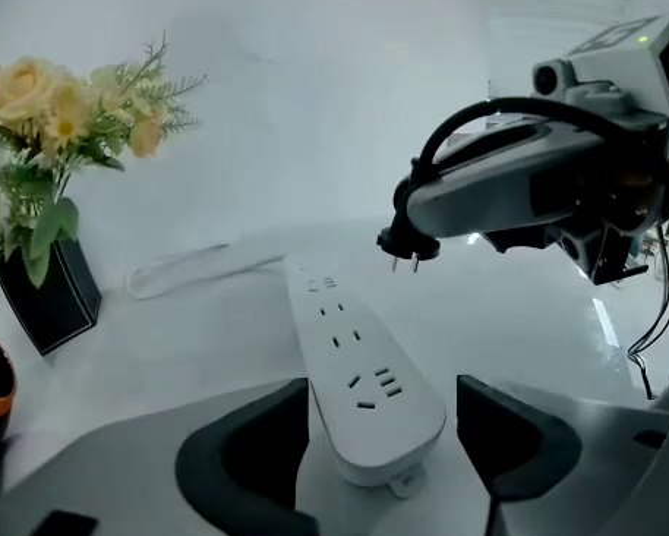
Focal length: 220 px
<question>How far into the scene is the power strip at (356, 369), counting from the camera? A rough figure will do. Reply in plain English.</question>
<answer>The power strip at (356, 369) sits about 10 centimeters away.</answer>
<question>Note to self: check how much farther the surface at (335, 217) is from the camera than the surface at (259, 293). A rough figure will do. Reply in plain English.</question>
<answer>Close to 33 centimeters.</answer>
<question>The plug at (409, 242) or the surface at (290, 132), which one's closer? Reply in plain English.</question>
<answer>Looks like the plug at (409, 242).</answer>
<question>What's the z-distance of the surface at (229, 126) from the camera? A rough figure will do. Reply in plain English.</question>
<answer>Depth: 34 centimeters.</answer>
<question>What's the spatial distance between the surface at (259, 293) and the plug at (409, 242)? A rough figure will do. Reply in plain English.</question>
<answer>Estimated: 19 centimeters.</answer>
